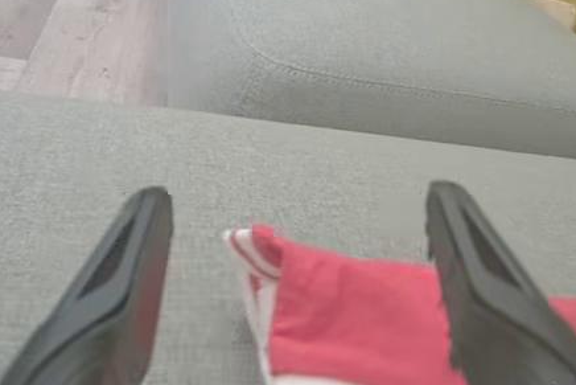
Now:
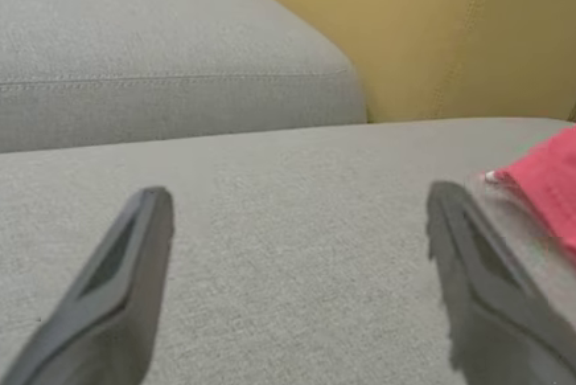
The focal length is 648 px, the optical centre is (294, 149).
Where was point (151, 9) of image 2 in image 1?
[486, 38]
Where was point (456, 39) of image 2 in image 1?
out of view
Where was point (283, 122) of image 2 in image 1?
out of view
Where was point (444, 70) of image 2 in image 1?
out of view
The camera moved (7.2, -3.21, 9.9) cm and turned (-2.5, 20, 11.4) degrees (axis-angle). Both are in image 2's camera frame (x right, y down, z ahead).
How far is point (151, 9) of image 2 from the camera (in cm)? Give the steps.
In image 1: (486, 38)
Lens distortion: small
With the camera's turn undone = (486, 38) rotated by (2.5, -20, -11.4) degrees = (229, 0)
Disparity in x = 229 - 151 = 78 px
Pixels from centre = 229 - 294 = -65 px
Depth = (focal length * move right - pixels from centre * move ahead) / disparity = (648 * 7.2 - (-65) * 9.9) / 78 = (4665.6 - (-643.5)) / 78 = 5309.1 / 78 = 68.1 cm
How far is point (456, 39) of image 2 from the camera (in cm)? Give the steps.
In image 1: out of view, so can't triangulate
Depth by eye: about 74.4 cm
